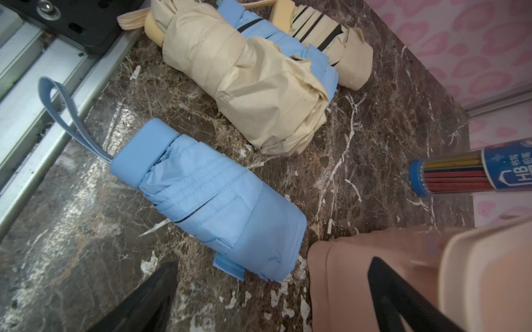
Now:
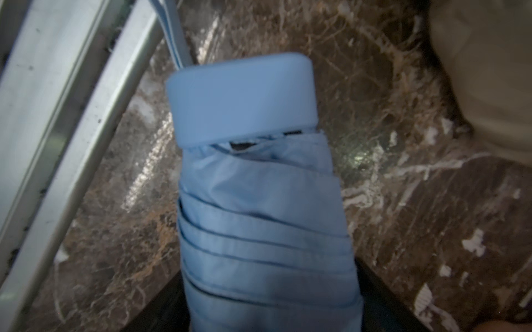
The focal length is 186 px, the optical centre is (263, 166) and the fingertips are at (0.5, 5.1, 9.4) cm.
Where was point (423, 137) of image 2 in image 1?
[239, 154]
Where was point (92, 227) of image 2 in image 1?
[16, 248]
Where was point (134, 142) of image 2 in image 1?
[58, 182]
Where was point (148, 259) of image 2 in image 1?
[67, 263]
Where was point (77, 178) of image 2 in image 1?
[8, 212]
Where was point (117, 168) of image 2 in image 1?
[43, 201]
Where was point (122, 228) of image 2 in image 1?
[45, 243]
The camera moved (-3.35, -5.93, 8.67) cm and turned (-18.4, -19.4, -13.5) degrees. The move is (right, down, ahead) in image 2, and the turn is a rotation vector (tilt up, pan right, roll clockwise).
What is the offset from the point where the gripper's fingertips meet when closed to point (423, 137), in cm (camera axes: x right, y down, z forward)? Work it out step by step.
In image 1: (239, 154)
Lens distortion: small
With the camera's turn undone = (239, 154) rotated by (18.4, 19.4, 13.5) degrees = (315, 92)
Disparity in x = 315 - 423 = -108 px
Pixels from centre = 315 - 263 = 52 px
Depth = (focal length * move right - pixels from centre * move ahead) / disparity = (186 * (-3.35) - 52 * 8.67) / (-108) = (-623.1 - 450.84) / (-108) = -1073.94 / (-108) = 9.9 cm
Right of the camera = (x - centre x) * depth / focal length = (423 - 263) * 9.9 / 186 = 8.5 cm
Down from the camera = (y - centre y) * depth / focal length = (137 - 166) * 9.9 / 186 = -1.5 cm
From the fingertips = (right, down, depth) - fingertips = (8.5, -1.5, 9.9) - (0.5, 5.1, 9.4) = (8.0, -6.6, 0.5) cm
If I closed now, would that point be between the fingertips? no
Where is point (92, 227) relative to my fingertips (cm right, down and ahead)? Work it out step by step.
In image 1: (16, 248)
Lens distortion: small
With the camera's turn undone = (16, 248) rotated by (18.4, 19.4, 13.5) degrees = (141, 136)
Disparity in y = 136 - 227 = -91 px
Pixels from centre = 136 - 166 = -30 px
Depth = (focal length * move down - pixels from centre * move ahead) / disparity = (186 * (-5.93) - (-30) * 8.67) / (-91) = (-1102.98 - (-260.1)) / (-91) = -842.88 / (-91) = 9.3 cm
Right of the camera ≈ -8.6 cm
Down from the camera ≈ 2.8 cm
From the fingertips = (right, down, depth) - fingertips = (-8.6, 2.8, 9.3) - (0.5, 5.1, 9.4) = (-9.1, -2.3, -0.1) cm
If I closed now, would that point be between the fingertips? no
